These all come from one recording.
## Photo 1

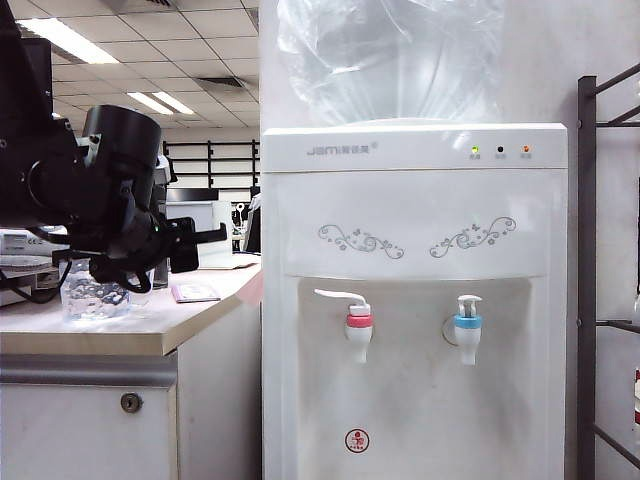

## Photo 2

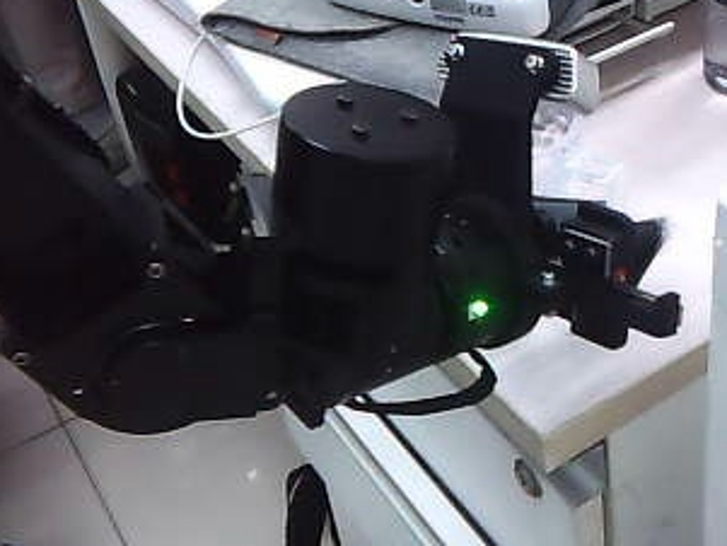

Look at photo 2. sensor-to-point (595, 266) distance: 44 cm.
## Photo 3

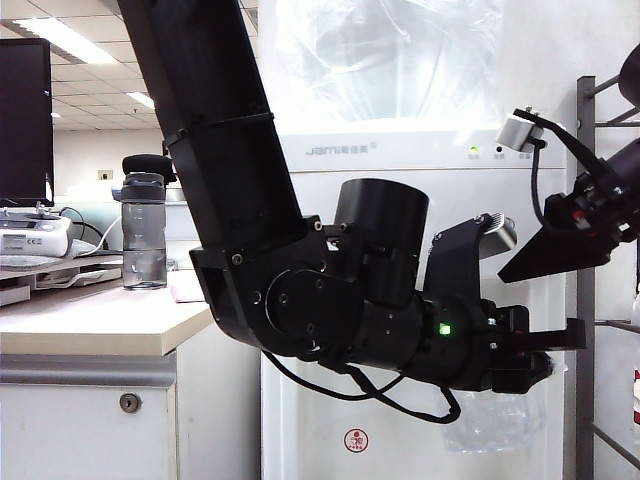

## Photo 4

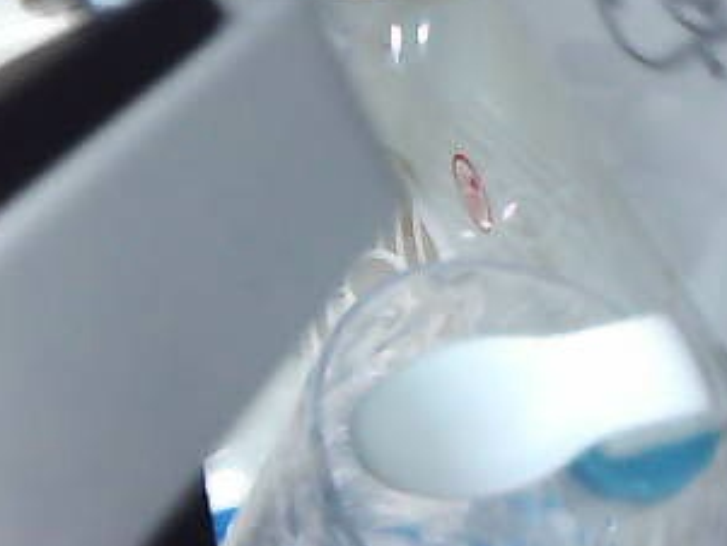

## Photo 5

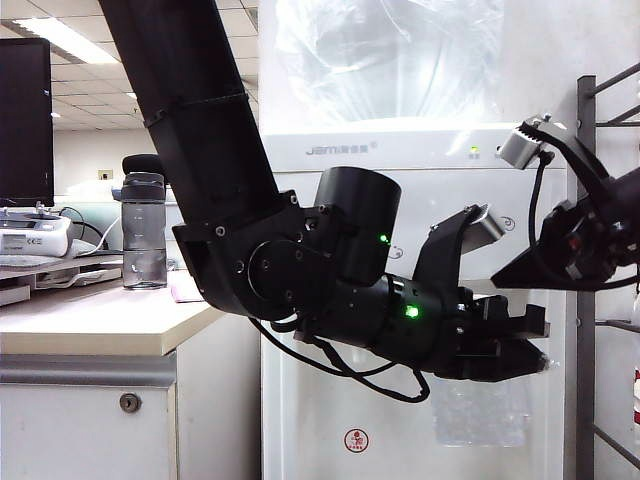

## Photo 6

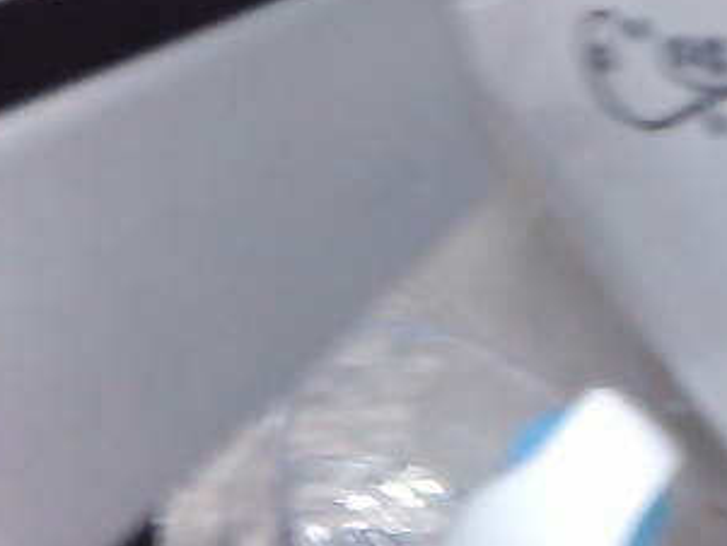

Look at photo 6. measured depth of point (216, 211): 6 cm.
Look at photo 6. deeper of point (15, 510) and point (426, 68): Point (426, 68).
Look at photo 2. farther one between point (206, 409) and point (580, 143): Point (580, 143).
